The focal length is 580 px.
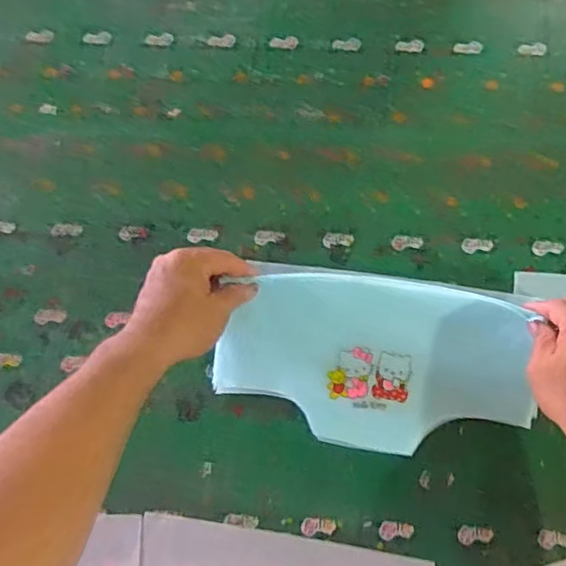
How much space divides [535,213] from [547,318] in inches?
6.72

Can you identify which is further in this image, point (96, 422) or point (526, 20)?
point (526, 20)

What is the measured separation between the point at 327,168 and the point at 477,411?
322 millimetres

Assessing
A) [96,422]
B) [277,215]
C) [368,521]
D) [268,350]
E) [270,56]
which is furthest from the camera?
[270,56]

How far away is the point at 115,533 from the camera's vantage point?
1.889 ft

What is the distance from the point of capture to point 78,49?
0.806 m

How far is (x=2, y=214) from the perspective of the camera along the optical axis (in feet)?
2.405

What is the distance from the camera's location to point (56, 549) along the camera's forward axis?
15.38 inches

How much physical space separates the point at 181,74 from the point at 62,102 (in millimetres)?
145

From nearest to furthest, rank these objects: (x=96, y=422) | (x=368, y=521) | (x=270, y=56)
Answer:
(x=96, y=422)
(x=368, y=521)
(x=270, y=56)

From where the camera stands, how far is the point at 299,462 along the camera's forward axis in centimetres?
56.6

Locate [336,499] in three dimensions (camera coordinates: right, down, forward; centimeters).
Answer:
(5.3, 21.4, 54.9)

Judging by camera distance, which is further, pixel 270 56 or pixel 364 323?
pixel 270 56

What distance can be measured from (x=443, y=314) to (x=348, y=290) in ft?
0.325

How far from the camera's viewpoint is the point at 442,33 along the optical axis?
0.728 meters

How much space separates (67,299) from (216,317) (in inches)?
8.46

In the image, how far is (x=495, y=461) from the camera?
1.760 ft

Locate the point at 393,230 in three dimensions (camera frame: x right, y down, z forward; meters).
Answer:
(0.124, -0.057, 0.642)

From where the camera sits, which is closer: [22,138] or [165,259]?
[165,259]

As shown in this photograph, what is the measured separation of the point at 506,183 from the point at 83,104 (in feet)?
1.658

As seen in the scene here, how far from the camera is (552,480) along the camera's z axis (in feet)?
1.709

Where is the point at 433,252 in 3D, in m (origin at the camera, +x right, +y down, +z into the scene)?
(0.166, -0.033, 0.624)

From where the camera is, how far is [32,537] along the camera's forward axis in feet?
1.254
